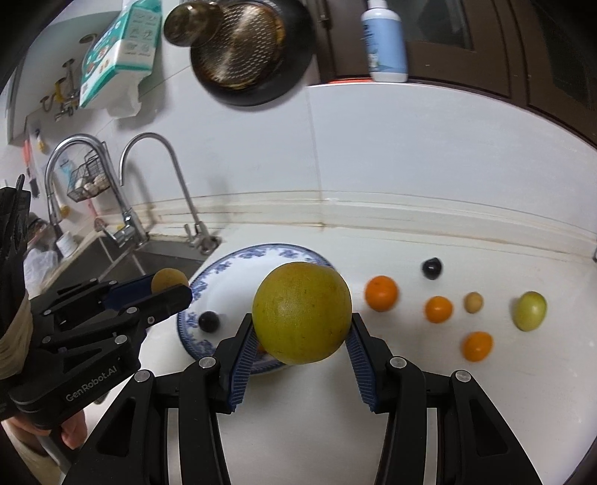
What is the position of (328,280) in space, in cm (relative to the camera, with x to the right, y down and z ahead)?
(1.2, 1.0, 10.1)

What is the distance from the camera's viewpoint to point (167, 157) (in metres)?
0.44

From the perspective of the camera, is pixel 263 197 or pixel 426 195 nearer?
pixel 426 195

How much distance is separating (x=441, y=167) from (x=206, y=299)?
0.41 m

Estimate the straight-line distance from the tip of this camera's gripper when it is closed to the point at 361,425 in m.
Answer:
0.12

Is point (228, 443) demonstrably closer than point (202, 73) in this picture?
Yes

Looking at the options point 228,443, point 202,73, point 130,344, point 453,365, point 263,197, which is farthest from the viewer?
point 263,197

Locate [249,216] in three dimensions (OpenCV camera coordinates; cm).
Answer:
(-10.8, -8.3, 46.1)

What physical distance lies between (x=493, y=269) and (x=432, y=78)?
1.074ft

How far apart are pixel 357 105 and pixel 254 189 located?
0.821ft

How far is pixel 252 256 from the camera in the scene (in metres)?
0.36

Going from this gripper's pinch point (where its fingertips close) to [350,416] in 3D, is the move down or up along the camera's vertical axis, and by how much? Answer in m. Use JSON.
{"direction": "down", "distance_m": 0.105}

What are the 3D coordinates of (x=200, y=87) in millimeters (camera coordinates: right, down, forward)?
(-188, -315, 312)

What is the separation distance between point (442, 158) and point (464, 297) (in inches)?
8.21

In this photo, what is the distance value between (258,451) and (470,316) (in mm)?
272

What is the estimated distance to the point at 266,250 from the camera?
362 mm

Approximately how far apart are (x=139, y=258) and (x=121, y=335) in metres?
0.50

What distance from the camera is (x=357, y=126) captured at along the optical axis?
30.1cm

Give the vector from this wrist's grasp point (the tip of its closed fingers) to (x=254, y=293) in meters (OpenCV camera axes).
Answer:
(-0.065, 0.012, 0.173)

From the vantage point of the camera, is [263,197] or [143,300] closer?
[143,300]

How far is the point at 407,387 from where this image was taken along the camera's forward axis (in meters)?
0.06

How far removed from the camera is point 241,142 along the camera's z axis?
0.37m

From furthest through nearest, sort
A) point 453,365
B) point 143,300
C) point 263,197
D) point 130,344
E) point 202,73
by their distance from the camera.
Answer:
point 263,197 → point 202,73 → point 453,365 → point 143,300 → point 130,344

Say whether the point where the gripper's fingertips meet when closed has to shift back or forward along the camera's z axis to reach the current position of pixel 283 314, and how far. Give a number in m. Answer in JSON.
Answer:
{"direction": "back", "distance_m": 0.035}

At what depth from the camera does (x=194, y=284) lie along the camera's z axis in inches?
12.49

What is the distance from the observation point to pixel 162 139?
285 mm

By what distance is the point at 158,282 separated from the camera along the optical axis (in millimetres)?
146
